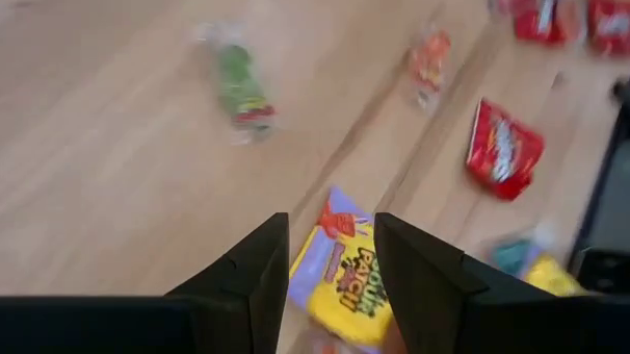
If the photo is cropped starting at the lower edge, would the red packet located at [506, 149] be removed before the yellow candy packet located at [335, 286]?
No
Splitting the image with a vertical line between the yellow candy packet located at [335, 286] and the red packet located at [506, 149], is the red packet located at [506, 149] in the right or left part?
Right
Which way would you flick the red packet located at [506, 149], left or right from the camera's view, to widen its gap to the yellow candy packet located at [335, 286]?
Right
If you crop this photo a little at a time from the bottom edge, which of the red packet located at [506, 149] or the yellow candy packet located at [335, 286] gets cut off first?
The yellow candy packet
